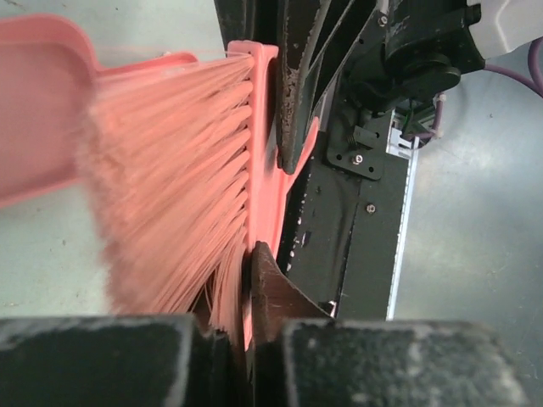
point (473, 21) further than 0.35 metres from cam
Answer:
Nope.
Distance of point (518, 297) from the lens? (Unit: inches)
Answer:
Maybe 18.1 inches.
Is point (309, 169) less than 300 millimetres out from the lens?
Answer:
Nope.
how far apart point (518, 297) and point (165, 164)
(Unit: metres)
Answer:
Straight line: 0.521 metres.
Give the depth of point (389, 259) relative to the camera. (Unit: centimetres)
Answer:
Depth: 39.3 centimetres.
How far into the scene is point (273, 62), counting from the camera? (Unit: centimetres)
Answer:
Close to 11.6 centimetres.
